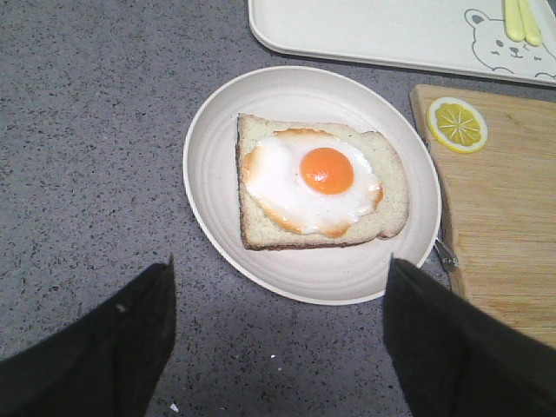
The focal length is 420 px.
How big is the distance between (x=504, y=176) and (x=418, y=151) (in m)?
0.091

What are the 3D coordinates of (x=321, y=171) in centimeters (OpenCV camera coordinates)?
(3.1, -1.3, 31.6)

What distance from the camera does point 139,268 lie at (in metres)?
0.279

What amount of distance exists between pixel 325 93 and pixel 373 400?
0.791 ft

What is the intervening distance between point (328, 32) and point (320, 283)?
0.849 feet

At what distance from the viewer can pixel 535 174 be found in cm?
39.4

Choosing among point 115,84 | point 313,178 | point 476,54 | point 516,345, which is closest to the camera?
point 516,345

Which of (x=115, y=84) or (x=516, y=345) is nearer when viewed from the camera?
(x=516, y=345)

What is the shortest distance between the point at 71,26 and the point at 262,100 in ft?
0.554

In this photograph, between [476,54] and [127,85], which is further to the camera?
[476,54]

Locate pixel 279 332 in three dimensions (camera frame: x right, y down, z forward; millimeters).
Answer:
(0, 95, 283)

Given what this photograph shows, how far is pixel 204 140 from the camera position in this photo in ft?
1.054

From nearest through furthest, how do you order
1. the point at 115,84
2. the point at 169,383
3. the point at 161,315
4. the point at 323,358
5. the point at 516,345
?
the point at 516,345
the point at 161,315
the point at 169,383
the point at 323,358
the point at 115,84

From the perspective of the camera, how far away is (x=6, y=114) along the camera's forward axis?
30.6 centimetres

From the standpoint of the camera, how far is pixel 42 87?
0.323m

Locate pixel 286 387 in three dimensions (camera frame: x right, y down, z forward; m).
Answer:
(0.005, 0.124, 0.268)

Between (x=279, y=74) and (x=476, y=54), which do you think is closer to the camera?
(x=279, y=74)

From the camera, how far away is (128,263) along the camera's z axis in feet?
0.915

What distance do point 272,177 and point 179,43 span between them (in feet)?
0.528

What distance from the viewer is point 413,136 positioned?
0.356 metres

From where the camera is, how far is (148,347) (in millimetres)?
89

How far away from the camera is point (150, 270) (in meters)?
0.098

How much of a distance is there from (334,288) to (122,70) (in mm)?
240
